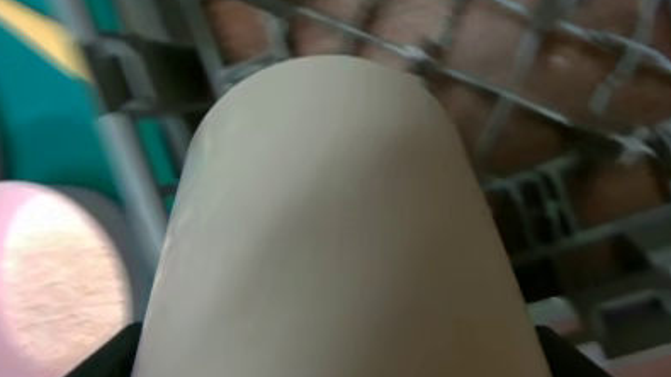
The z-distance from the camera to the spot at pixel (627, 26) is 241 millimetres.
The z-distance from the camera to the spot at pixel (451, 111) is 265 millimetres.
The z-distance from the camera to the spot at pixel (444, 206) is 93 millimetres.
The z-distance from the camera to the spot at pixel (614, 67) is 245 millimetres.
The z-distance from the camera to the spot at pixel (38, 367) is 316 millimetres.
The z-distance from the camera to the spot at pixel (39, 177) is 328 millimetres.
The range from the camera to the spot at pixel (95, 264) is 318 millimetres.
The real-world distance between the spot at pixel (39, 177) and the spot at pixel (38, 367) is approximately 109 millimetres.
